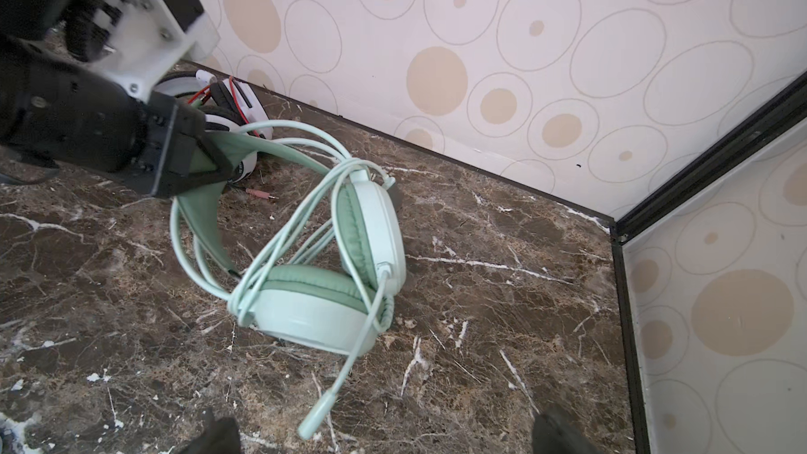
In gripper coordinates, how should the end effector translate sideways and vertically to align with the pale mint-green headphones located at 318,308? 4.6 centimeters to the left, 3.6 centimeters down
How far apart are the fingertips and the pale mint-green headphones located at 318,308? 12.4 centimeters
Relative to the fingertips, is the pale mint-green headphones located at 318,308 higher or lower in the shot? higher
